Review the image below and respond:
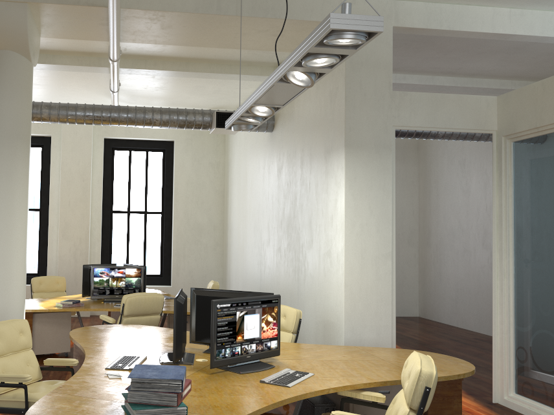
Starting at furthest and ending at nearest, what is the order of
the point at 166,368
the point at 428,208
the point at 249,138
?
the point at 428,208 → the point at 249,138 → the point at 166,368

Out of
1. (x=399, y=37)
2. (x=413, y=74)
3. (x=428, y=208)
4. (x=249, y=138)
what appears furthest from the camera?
(x=428, y=208)

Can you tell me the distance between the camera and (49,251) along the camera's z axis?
39.1 feet

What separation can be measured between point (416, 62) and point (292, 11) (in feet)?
10.8

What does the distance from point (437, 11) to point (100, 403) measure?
560 cm

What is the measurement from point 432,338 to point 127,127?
7553 millimetres

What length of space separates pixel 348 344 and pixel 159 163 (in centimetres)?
1545

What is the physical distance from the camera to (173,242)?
12680mm

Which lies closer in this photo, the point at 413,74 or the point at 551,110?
the point at 551,110

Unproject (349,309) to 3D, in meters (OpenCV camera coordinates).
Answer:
(0.76, 1.09, 6.35)

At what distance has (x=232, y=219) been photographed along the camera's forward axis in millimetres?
12155

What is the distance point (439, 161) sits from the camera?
13.5 meters

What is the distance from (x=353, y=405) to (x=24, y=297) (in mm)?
3557

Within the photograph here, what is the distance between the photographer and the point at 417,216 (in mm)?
14321

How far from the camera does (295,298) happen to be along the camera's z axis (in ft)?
26.0

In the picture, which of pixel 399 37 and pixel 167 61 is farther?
pixel 167 61

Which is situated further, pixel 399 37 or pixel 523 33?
pixel 399 37

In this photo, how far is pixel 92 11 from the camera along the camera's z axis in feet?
19.3

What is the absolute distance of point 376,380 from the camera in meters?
4.36

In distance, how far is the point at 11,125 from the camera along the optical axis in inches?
226

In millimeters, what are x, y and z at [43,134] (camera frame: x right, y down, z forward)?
(-5119, -1610, 12012)

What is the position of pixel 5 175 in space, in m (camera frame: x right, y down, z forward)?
(-2.84, -0.34, 5.68)

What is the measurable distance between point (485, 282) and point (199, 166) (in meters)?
6.29
